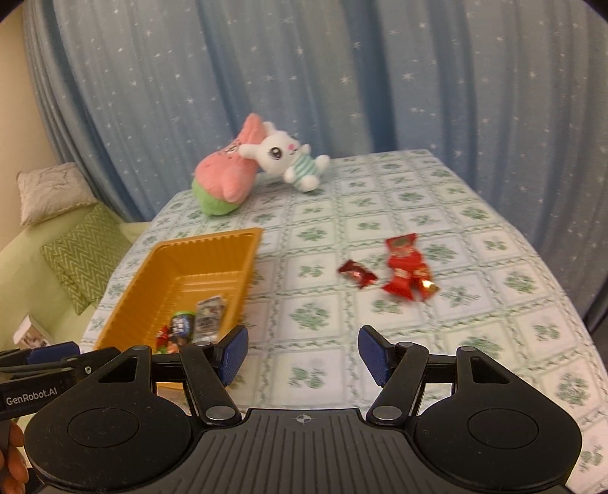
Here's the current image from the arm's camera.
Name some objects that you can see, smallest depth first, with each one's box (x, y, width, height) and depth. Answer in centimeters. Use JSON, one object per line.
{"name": "red snack packet", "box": [383, 268, 31, 33], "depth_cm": 33.7}
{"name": "red snack packet", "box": [413, 262, 26, 39], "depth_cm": 33.7}
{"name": "red snack packet", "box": [156, 325, 13, 28], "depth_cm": 34.5}
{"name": "dark blue can", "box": [169, 311, 27, 35], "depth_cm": 36.0}
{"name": "red snack packet", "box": [385, 233, 32, 24], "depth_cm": 37.9}
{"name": "red snack packet", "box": [338, 260, 40, 28], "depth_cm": 38.3}
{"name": "yellow plastic bin", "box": [95, 228, 168, 123], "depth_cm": 47.7}
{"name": "pink strawberry plush toy", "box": [192, 113, 75, 102], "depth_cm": 54.4}
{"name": "white bunny plush toy", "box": [238, 122, 92, 70], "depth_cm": 56.2}
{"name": "green patterned pillow", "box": [41, 204, 90, 111], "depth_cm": 97.1}

